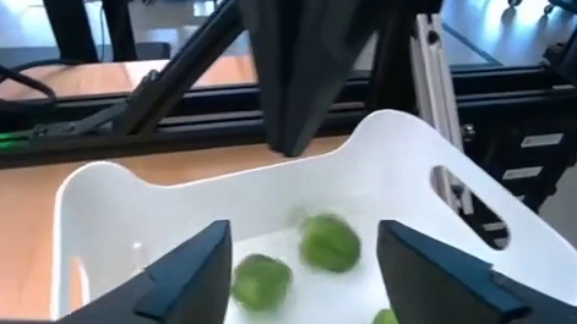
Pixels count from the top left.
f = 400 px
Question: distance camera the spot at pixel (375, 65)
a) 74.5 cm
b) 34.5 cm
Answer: b

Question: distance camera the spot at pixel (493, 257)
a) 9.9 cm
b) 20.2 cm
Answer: b

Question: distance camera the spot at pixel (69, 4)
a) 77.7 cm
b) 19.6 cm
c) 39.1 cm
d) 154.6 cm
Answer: a

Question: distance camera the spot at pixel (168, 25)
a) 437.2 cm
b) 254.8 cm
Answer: b

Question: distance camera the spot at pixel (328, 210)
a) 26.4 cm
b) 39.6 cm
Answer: a

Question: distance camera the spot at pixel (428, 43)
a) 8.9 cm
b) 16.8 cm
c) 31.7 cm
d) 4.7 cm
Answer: c

